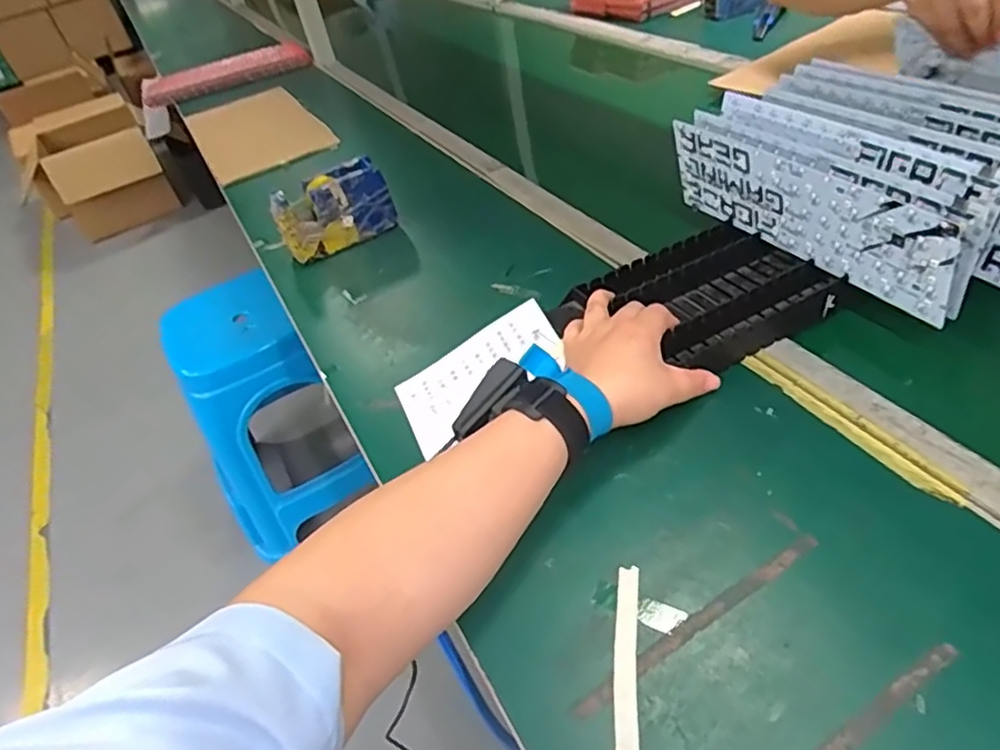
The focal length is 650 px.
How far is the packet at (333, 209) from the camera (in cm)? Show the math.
Opposite edges: (279, 232), (388, 186)
Actual size ≈ 13.8 cm
Apparent size = √((388 - 279)² + (232 - 186)²) = 118 px
Distance = focal length · actual size / apparent size = 650 · 13.8 / 118 = 76.0 cm
